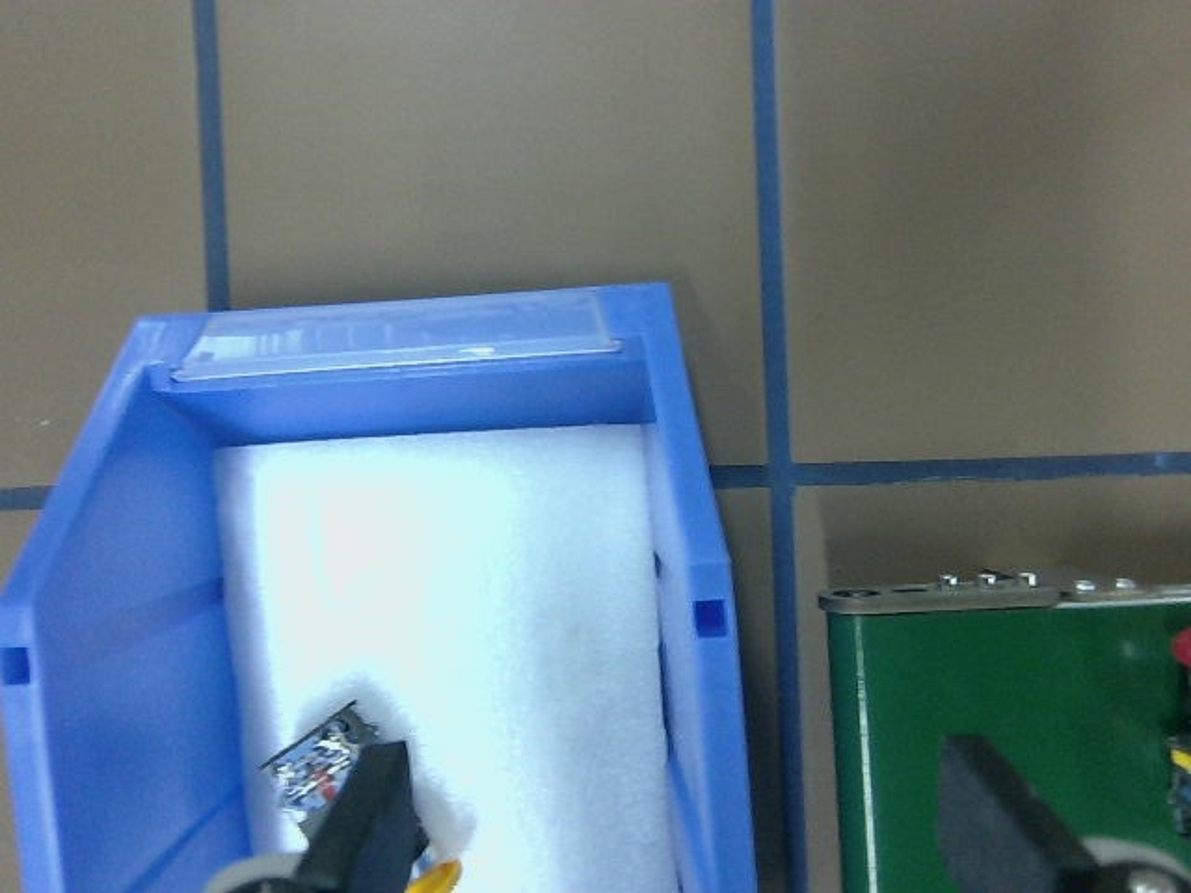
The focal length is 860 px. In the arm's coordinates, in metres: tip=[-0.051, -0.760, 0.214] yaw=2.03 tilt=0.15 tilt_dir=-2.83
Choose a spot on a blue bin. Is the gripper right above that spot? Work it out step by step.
Blue bin: pixel (121, 730)
Going straight down, the gripper lands at: (627, 611)
Gap right in the image ≈ -0.160 m
Gap up in the image ≈ -0.021 m
Image right, in the arm's axes = (cos(yaw), sin(yaw)) = (cos(2.03), sin(2.03)) = (-0.443, 0.896)
Image up, in the arm's axes = (-sin(yaw), cos(yaw)) = (-0.896, -0.443)
Move = gap right · image right + gap up · image up = -0.160 · (-0.443, 0.896) + (-0.021) · (-0.896, -0.443) = (0.090, -0.134) m
New position = tip + move = (-0.051, -0.760) + (0.090, -0.134) = (0.039, -0.894) m
Length of the move = √(0.090² + (-0.134)²) = 0.161 m
Lined up (within 0.02 m)? 0.161 ≥ 0.02, so no
